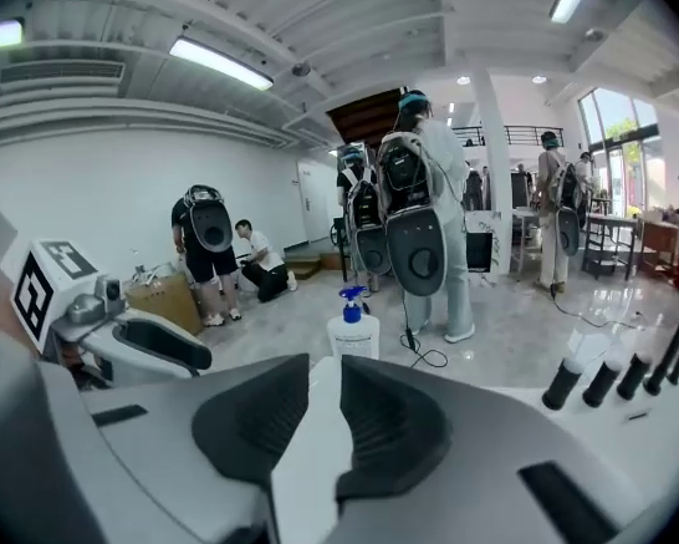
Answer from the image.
Input: Distance, the spot at 289,194 to the spot at 314,303, in feet? Return JSON.
Output: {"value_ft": 9.7}
Input: Distance, the spot at 458,313 to the spot at 464,375, in feet? Return JSON.
Output: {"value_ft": 1.3}
Input: Distance, the spot at 282,244 to the spot at 267,106, in feet? Return JSON.
Output: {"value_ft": 8.6}
Input: Let me know the depth of the spot at 282,244. Give it in feet. Return JSON.
Output: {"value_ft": 12.7}
Input: Camera-to-spot at 289,194 range, in feet? Return JSON.
Output: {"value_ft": 13.1}
